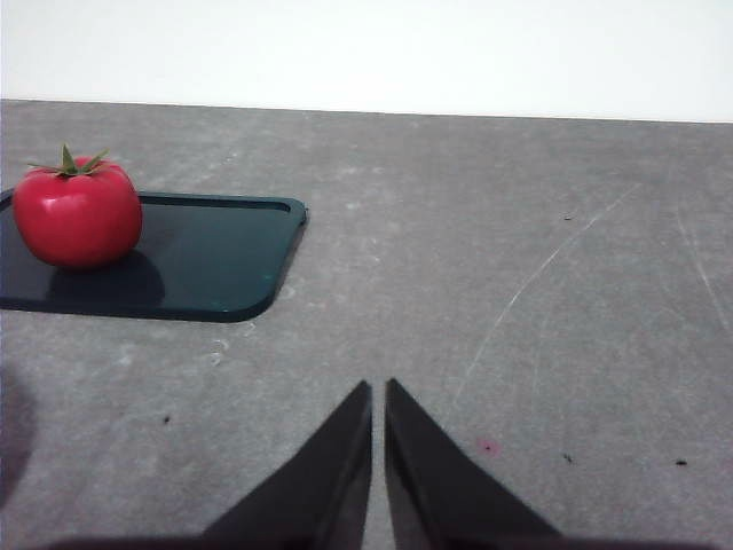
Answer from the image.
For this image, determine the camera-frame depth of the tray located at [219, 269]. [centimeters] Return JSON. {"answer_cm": 36.6}
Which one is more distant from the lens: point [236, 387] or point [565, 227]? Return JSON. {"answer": "point [565, 227]"}
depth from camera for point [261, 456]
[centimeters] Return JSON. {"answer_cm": 24.3}
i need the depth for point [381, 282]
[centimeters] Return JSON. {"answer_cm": 36.3}
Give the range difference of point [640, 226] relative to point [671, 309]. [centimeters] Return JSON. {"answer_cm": 9.7}
